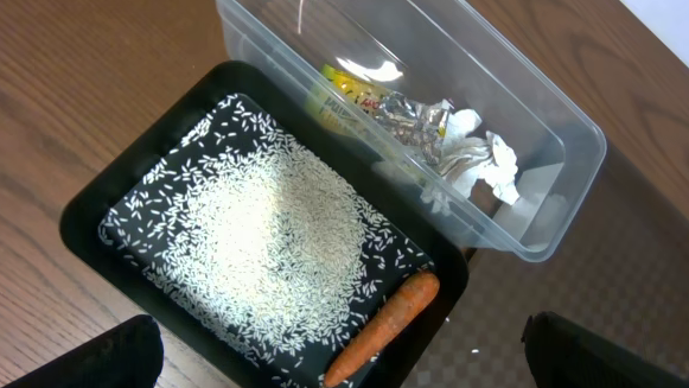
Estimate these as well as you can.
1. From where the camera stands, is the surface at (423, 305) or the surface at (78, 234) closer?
surface at (78, 234)
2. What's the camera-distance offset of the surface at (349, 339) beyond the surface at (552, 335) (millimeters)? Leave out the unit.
240
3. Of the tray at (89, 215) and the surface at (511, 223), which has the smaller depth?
tray at (89, 215)
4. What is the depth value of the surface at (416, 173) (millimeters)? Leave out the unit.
277
